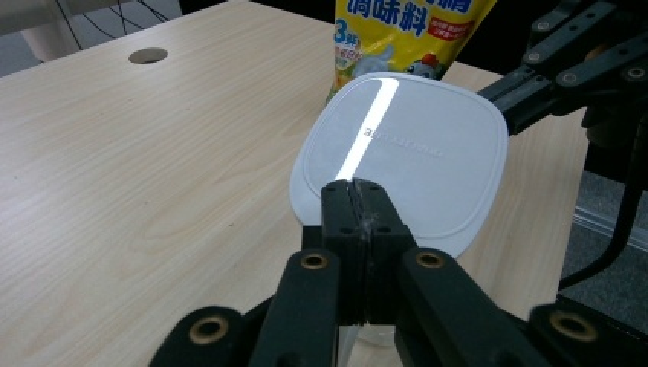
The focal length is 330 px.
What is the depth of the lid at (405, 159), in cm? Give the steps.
Real span ≈ 7.8 cm
Opposite edges: (307, 139), (498, 179)
Apparent span = √((498 - 307)² + (179 - 139)²) = 195 px
Depth = focal length · real span / apparent span = 330 · 7.8 / 195 = 13.2 cm
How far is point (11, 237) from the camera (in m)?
0.237
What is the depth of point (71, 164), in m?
0.292
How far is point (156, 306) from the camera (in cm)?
20.7
